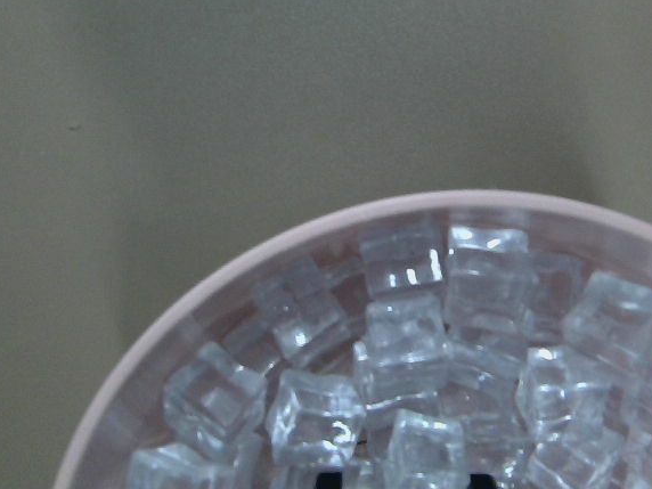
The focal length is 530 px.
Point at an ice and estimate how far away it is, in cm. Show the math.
Pixel: (212, 397)
Edge pixels: (173, 375), (252, 430)
Span in the image = √((252 − 173)² + (430 − 375)²) = 96 px
Actual span ≈ 2.9 cm
Distance from the camera = focal length × actual span ÷ span in the image = 530 × 2.9 ÷ 96 = 16.0 cm
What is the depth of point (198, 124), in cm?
21.2
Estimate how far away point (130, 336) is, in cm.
21.9
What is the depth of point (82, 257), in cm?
21.7
